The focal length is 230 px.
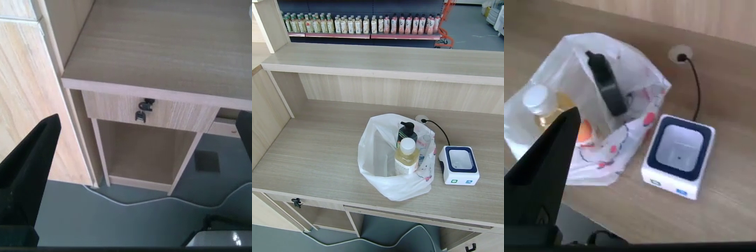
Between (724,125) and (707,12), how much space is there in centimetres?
25.9

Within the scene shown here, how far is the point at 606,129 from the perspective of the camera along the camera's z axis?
1.533 ft

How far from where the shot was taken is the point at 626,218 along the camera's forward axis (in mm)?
384

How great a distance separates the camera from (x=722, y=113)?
43.3cm

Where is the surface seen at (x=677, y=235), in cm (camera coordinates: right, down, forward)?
(7.6, 17.4, 35.6)

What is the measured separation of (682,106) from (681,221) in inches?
8.55

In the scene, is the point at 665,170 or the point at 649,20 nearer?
the point at 665,170

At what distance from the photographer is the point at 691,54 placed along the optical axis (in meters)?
0.517

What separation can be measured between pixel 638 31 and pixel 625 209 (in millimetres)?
435

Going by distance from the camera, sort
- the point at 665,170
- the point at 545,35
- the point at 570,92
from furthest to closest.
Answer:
the point at 545,35 → the point at 570,92 → the point at 665,170

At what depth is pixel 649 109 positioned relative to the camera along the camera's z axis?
0.406 metres

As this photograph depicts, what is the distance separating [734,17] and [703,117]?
0.750 ft

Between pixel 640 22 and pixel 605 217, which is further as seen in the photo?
pixel 640 22

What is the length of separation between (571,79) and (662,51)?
0.724 feet

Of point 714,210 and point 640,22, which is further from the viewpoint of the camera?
point 640,22

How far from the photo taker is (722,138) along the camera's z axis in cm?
40.9

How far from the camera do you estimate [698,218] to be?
0.360 meters

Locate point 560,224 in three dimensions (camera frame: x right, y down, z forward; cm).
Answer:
(-32.9, 47.0, 111.7)

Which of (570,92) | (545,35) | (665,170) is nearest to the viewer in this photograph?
(665,170)

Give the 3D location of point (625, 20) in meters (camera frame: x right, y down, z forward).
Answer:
(-0.011, -0.286, 0.618)

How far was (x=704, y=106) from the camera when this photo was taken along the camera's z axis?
0.448 m

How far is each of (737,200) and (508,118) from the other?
423 millimetres

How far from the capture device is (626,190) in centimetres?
40.5
